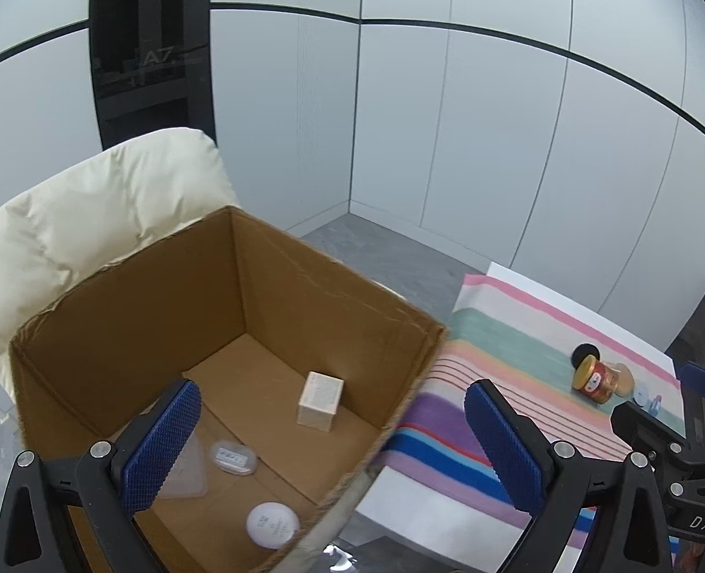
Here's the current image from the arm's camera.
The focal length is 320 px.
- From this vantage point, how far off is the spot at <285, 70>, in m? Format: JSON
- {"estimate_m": 0.930}
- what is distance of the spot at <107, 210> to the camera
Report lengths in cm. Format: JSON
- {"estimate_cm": 35.5}
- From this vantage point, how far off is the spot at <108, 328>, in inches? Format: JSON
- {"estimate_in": 9.9}
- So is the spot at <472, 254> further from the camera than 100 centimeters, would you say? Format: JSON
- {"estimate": true}
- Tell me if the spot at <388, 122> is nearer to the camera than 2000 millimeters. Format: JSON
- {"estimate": true}
